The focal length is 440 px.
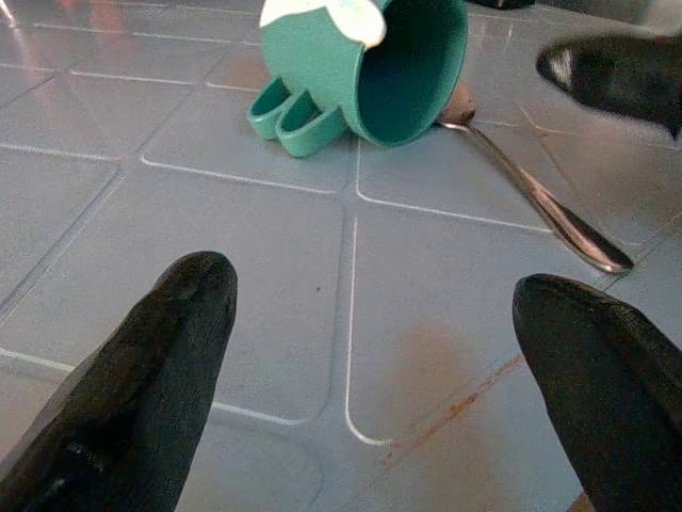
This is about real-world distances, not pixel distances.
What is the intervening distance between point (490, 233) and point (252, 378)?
0.115 m

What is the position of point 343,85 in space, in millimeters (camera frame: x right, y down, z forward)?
(0, -78, 199)

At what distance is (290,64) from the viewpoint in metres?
0.225

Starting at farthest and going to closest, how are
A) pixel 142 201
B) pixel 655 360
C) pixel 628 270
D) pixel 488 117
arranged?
pixel 488 117 → pixel 142 201 → pixel 628 270 → pixel 655 360

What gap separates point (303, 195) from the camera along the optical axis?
0.197m

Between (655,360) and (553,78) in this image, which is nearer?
(655,360)

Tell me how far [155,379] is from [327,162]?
0.558ft

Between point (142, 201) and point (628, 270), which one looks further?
point (142, 201)

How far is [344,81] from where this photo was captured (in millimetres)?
197

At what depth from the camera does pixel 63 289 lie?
0.487 ft

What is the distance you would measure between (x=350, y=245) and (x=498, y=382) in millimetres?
75

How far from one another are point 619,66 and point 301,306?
142 millimetres

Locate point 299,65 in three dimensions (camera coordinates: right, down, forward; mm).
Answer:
(-22, -96, 219)

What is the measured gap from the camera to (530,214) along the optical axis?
193 millimetres

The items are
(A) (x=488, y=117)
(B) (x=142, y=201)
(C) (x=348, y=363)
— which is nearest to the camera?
(C) (x=348, y=363)

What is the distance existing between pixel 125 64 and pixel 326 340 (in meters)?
0.297

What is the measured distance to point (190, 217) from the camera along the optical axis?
0.596 ft

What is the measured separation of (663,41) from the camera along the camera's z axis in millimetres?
150

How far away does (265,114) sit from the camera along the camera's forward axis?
22.2 centimetres

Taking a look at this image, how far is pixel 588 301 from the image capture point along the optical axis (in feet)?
0.264

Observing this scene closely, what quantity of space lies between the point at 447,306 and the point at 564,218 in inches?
3.20

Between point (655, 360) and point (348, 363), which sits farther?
point (348, 363)

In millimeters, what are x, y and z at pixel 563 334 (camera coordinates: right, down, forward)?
(42, 15, 82)
